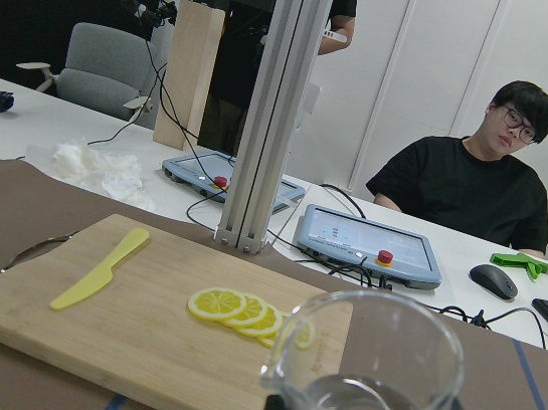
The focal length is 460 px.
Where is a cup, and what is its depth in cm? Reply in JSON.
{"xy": [364, 349], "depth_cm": 14.3}
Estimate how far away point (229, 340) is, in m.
0.445
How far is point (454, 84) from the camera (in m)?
2.404
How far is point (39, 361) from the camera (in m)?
0.380
